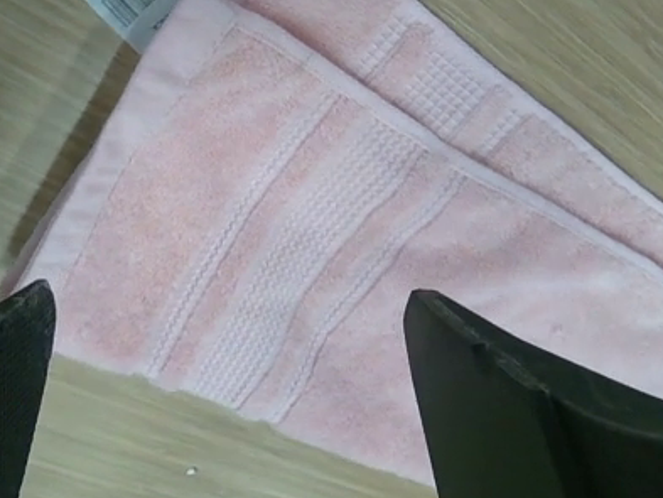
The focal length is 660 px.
**How far off is the salmon-pink towel seen at (311, 157) from the hand's fingertips? Reply in plain English.**
Distance from the fingertips to the salmon-pink towel seen at (311, 157): 0.119 metres.

